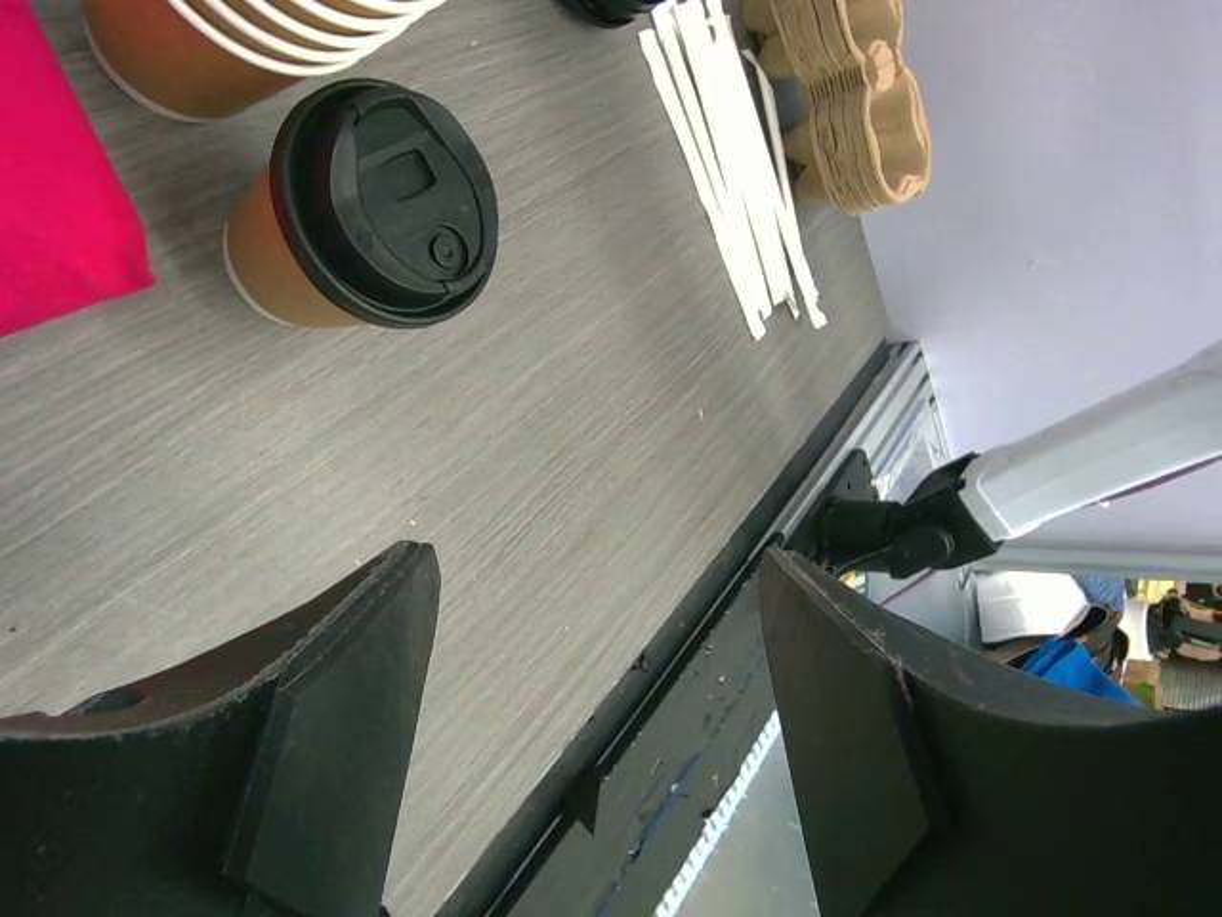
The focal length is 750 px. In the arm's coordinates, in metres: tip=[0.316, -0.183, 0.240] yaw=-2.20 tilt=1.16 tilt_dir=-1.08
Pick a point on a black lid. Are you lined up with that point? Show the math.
Black lid: pixel (384, 199)
Spot straight below the gripper: (209, 543)
Error right in the picture: about 0.017 m
Error up in the picture: about 0.119 m
Picture right, in the arm's axes = (cos(yaw), sin(yaw)) = (cos(-2.20), sin(-2.20)) = (-0.589, -0.808)
Picture up, in the arm's axes = (-sin(yaw), cos(yaw)) = (0.808, -0.589)
Move = error right * picture right + error up * picture up = 0.017 * (-0.589, -0.808) + 0.119 * (0.808, -0.589) = (0.086, -0.084) m
Goal = tip + move = (0.316, -0.183) + (0.086, -0.084) = (0.402, -0.267) m
Distance to move = sqrt(0.086^2 + (-0.084)^2) = 0.120 m
Lined up (within 0.02 m)? 0.120 >= 0.02, so no
